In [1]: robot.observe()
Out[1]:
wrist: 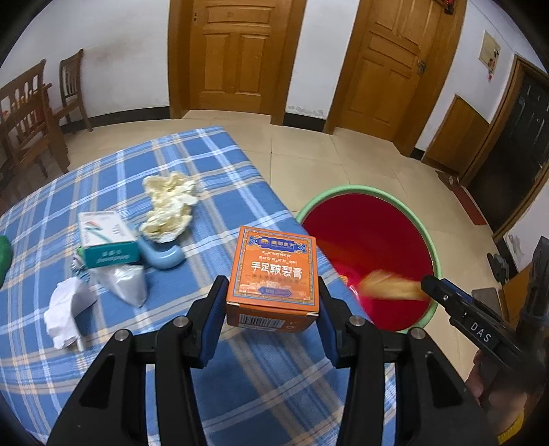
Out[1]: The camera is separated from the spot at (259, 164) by 4.1ft.
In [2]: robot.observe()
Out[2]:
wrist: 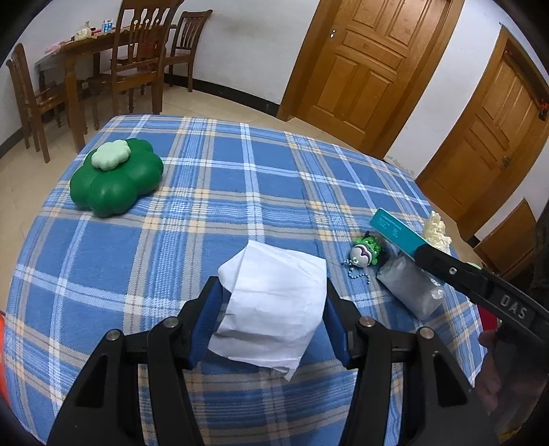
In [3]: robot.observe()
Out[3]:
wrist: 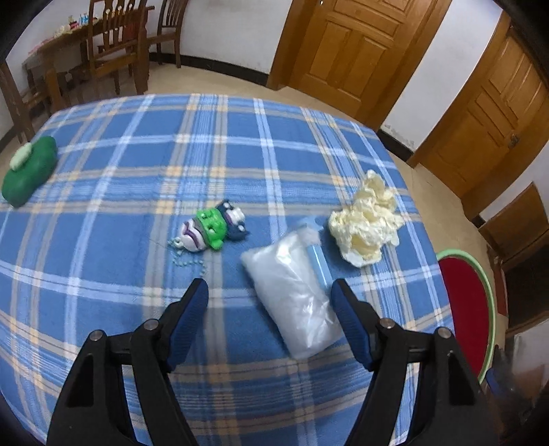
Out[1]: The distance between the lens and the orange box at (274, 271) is 0.3ft.
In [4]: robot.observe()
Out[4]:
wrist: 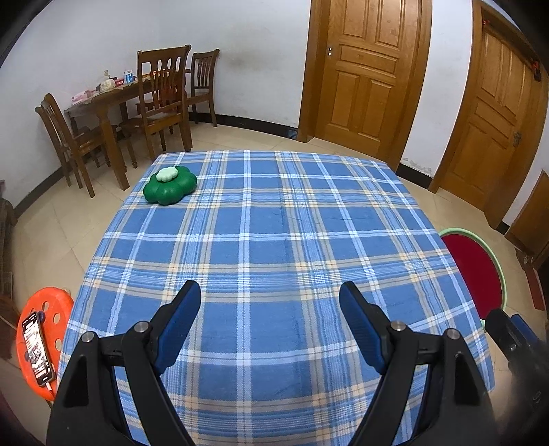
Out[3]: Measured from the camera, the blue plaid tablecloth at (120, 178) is 0.5ft away.
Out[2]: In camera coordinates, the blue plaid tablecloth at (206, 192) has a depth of 0.6ft.
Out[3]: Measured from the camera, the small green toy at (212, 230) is 0.4ft away.
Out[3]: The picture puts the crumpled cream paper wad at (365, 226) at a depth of 0.4ft.
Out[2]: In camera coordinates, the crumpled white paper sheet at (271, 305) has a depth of 0.3ft.
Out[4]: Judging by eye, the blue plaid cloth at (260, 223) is 1.0ft from the camera.
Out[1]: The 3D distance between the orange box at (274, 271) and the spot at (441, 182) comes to 7.8ft.
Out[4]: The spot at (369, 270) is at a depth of 0.8ft.
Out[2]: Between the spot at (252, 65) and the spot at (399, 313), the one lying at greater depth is the spot at (252, 65).
